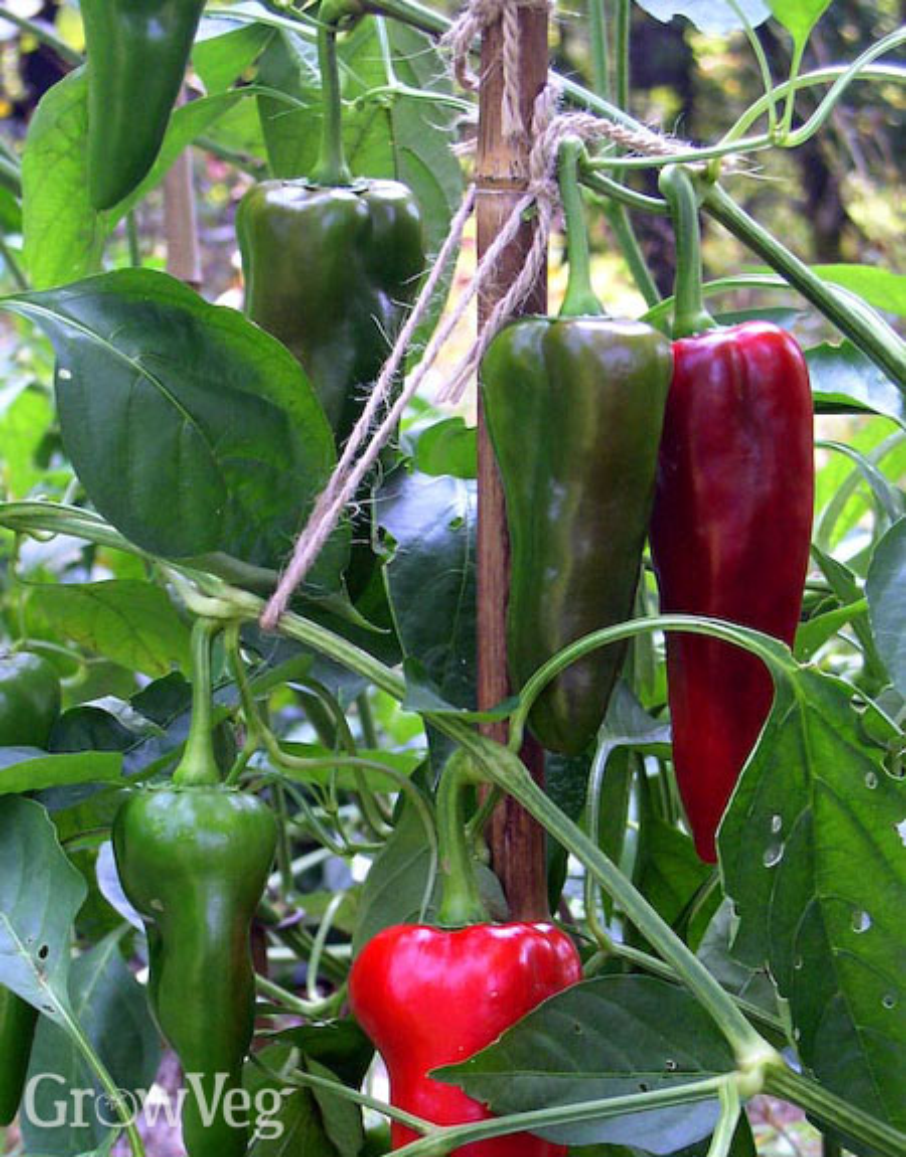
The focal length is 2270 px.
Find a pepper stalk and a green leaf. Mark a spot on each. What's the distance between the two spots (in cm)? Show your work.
Pepper stalk: at (685, 252), depth ≈ 51.8 cm
Green leaf: at (433, 578), depth ≈ 52.5 cm
Gap in the image plane ≈ 9.4 cm
Depth gap = 52.5 - 51.8 = 0.7 cm
Total distance = √(gap in the image plane² + depth gap²) = √(9.4² + 0.7²) = 9.4 cm
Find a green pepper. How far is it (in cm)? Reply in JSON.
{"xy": [574, 485], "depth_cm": 48.8}
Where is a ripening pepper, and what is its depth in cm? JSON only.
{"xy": [729, 528], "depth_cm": 50.8}
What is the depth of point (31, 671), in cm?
57.1
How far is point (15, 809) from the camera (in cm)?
52.9
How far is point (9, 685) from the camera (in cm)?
56.5
